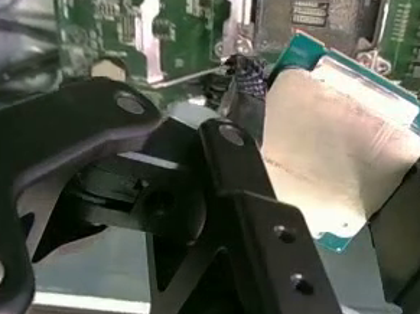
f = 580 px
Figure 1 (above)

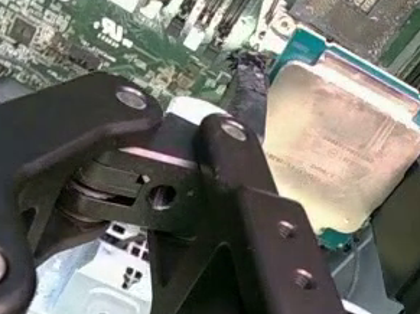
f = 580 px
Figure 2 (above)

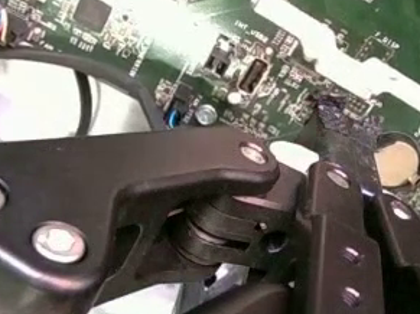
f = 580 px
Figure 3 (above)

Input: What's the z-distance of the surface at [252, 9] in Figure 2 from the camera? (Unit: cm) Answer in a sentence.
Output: I'd estimate 28.0 cm.
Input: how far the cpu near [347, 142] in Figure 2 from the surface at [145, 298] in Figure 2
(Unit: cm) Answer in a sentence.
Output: It's about 17.3 cm.
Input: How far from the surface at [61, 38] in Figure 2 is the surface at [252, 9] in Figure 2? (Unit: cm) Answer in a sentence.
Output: It comes to 9.9 cm.
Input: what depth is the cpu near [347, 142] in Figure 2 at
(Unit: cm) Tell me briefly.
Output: Approximately 14.1 cm.
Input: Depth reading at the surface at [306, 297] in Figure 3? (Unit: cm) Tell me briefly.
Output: 7.7 cm, roughly.
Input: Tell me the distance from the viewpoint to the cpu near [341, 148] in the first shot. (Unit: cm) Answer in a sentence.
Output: It's roughly 14.3 cm from the lens.
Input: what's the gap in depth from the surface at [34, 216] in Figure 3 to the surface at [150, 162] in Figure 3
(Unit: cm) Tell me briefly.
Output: Something like 2.3 cm.
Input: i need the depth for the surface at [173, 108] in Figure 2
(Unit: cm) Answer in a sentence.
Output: It's roughly 12.2 cm from the lens.
